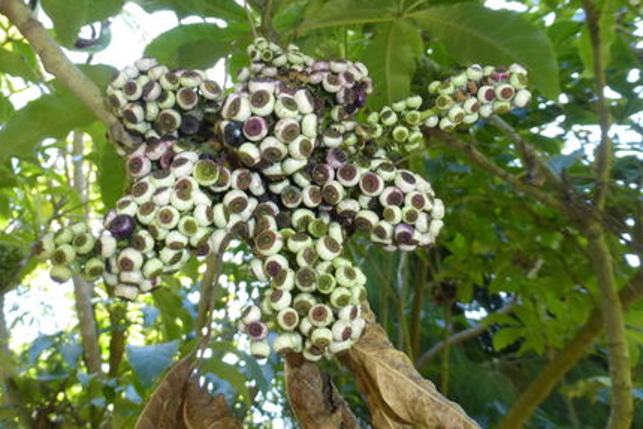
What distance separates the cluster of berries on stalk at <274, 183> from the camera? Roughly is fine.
The depth is 635 millimetres.
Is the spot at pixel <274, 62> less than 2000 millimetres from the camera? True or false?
true
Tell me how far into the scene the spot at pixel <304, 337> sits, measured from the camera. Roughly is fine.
Its depth is about 615 millimetres.
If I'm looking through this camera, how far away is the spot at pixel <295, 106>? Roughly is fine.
Its depth is about 619 millimetres.
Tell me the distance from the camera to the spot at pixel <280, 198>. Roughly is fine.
Maybe 638 millimetres.
